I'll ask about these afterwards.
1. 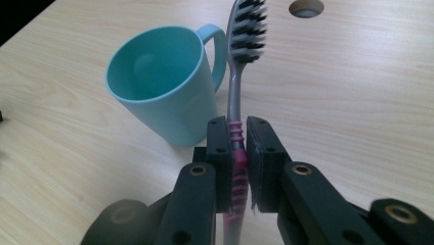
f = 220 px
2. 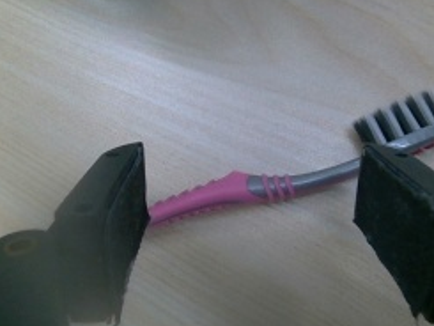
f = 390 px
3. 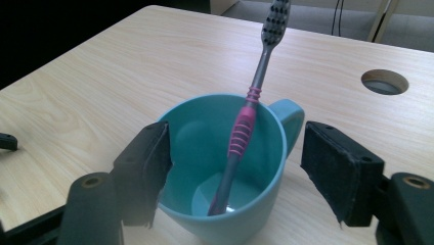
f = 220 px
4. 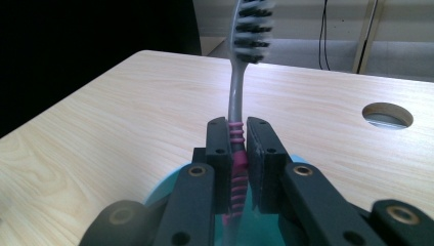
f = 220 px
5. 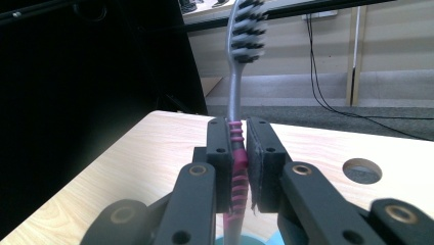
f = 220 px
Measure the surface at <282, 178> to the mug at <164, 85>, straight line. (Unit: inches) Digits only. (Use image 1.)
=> 8.2
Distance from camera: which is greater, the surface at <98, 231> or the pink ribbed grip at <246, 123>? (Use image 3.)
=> pink ribbed grip at <246, 123>
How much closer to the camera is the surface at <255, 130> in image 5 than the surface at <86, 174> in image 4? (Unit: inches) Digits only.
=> 7.9
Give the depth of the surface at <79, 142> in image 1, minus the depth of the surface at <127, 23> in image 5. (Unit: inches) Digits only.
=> -32.1
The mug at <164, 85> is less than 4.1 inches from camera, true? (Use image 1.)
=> No.
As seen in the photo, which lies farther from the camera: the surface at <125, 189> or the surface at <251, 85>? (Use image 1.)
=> surface at <251, 85>
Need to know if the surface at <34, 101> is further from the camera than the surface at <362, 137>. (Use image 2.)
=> Yes.
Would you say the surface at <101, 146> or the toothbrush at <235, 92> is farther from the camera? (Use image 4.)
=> surface at <101, 146>
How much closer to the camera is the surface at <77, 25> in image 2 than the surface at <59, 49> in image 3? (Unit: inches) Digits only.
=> 27.6
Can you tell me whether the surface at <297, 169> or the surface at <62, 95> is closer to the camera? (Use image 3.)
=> surface at <297, 169>
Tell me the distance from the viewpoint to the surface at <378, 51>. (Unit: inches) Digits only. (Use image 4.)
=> 59.0
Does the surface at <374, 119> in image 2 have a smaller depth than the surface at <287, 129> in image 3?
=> Yes.
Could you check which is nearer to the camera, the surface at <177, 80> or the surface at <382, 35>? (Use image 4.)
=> surface at <177, 80>
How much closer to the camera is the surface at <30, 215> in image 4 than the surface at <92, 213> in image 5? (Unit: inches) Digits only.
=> 5.9
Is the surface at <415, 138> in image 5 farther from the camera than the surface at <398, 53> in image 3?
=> Yes.
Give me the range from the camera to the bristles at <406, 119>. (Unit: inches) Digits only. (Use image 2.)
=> 4.8
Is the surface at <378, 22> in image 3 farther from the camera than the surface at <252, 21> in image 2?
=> Yes.
